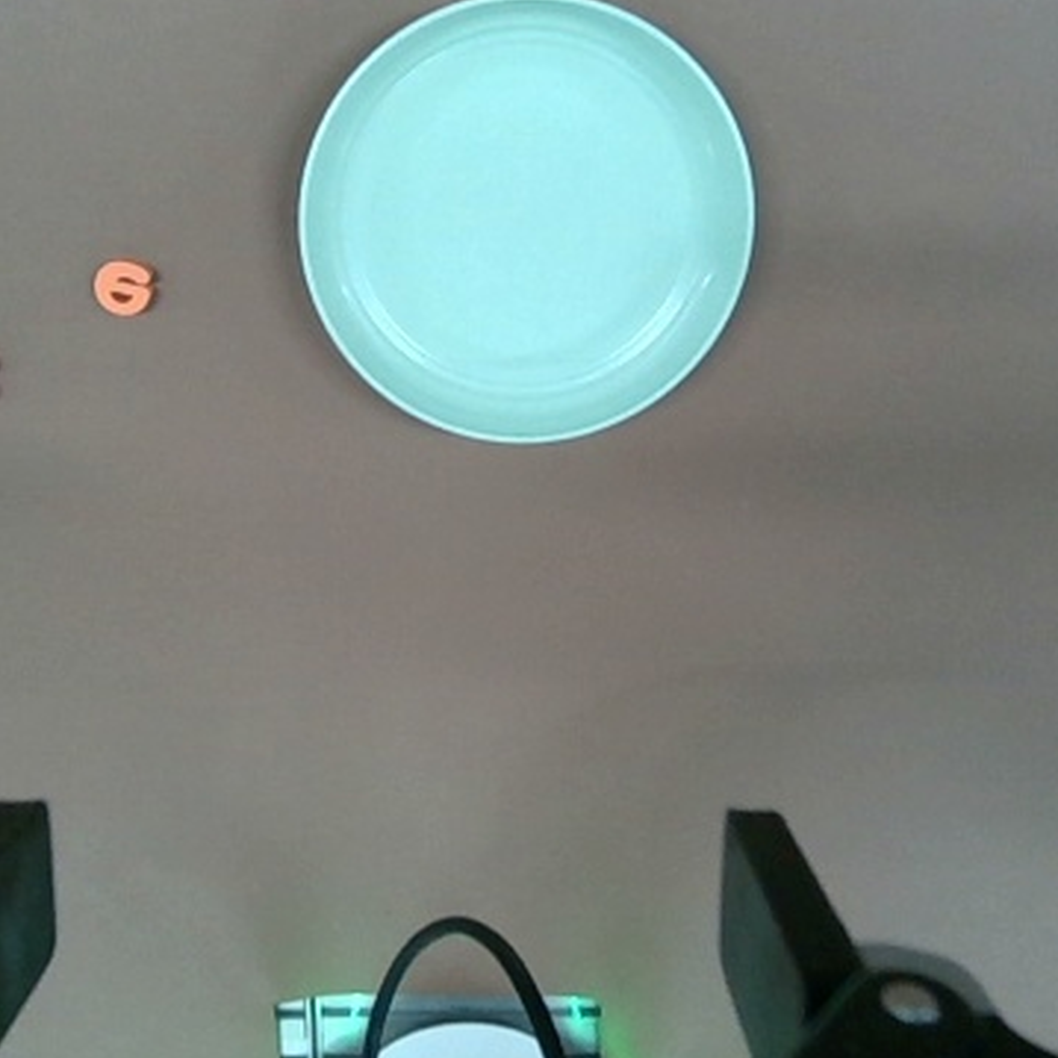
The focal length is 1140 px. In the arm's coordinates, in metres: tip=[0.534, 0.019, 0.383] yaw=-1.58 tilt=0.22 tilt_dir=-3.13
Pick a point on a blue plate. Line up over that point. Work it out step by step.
Blue plate: pixel (529, 187)
Where the gripper would land: (436, 278)
Gap right in the image ≈ 0.043 m
Gap up in the image ≈ 0.041 m
Image right, in the arm's axes = (cos(yaw), sin(yaw)) = (cos(-1.58), sin(-1.58)) = (-0.009, -1.000)
Image up, in the arm's axes = (-sin(yaw), cos(yaw)) = (1.000, -0.009)
Move = gap right · image right + gap up · image up = 0.043 · (-0.009, -1.000) + 0.041 · (1.000, -0.009) = (0.041, -0.043) m
New position = tip + move = (0.534, 0.019) + (0.041, -0.043) = (0.575, -0.024) m
Length of the move = √(0.041² + (-0.043)²) = 0.059 m
Lined up already (within 0.02 m)? 0.059 ≥ 0.02, so no
